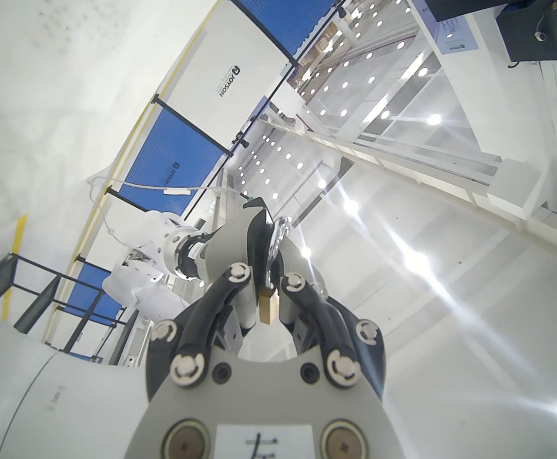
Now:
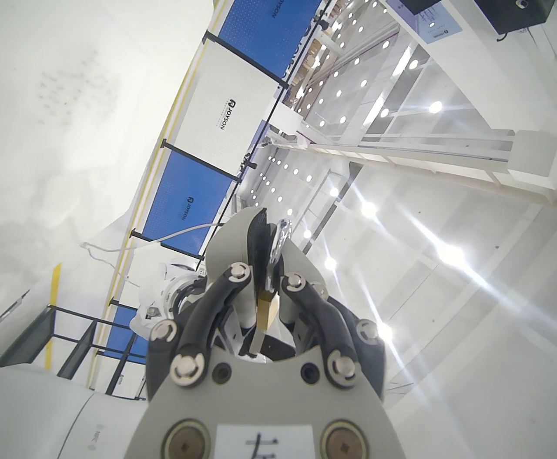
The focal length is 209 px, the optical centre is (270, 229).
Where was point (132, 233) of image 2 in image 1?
[108, 190]
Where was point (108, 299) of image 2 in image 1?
[74, 255]
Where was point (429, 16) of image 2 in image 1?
[450, 26]
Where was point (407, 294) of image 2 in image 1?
[371, 291]
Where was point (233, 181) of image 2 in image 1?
[224, 155]
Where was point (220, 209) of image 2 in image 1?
[206, 181]
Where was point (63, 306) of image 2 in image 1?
[26, 255]
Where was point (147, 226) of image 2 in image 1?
[125, 185]
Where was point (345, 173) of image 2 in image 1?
[336, 167]
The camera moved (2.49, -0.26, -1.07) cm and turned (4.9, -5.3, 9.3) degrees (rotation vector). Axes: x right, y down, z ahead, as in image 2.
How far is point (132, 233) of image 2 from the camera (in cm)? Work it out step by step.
Same point in image 1: (108, 190)
Lens distortion: too large to triangulate
Depth ≈ 333.4 cm
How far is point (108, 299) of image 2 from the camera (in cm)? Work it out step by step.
Same point in image 1: (74, 255)
Lens distortion: too large to triangulate
Depth ≈ 359.8 cm
